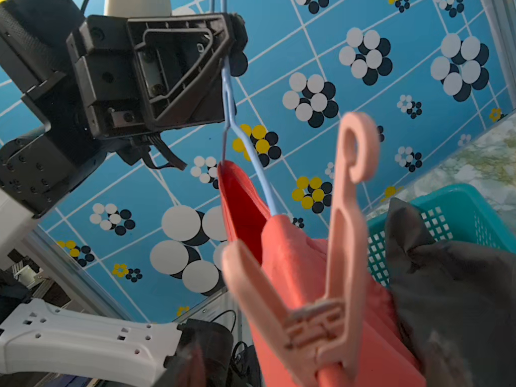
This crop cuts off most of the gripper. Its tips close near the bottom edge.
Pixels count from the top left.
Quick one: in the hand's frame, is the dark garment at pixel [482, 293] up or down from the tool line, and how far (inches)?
7.0 down
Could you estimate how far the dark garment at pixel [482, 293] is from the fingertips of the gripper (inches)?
12.9
